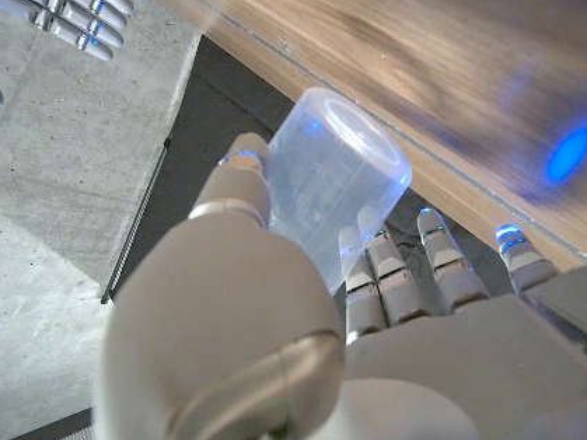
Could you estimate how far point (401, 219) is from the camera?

The camera is 57.3 cm from point (401, 219).

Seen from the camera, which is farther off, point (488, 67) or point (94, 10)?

The more distant is point (94, 10).

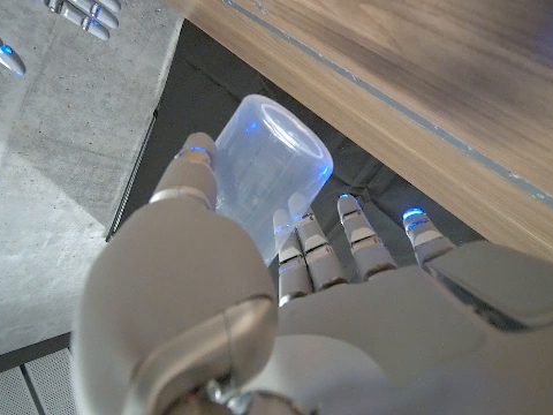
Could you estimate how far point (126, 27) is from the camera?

The camera is 71.2 cm from point (126, 27).

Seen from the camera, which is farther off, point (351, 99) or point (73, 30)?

The more distant is point (73, 30).

